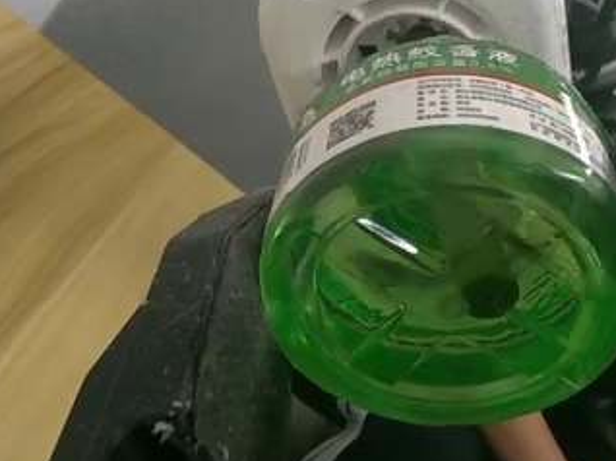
[request] Looking at the picture, what's the actual width of the green liquid bottle? Round it. Don't use digits.
[reply] four centimetres
[request] i need the depth for the green liquid bottle
Round it. Don't use digits.
[reply] nine centimetres
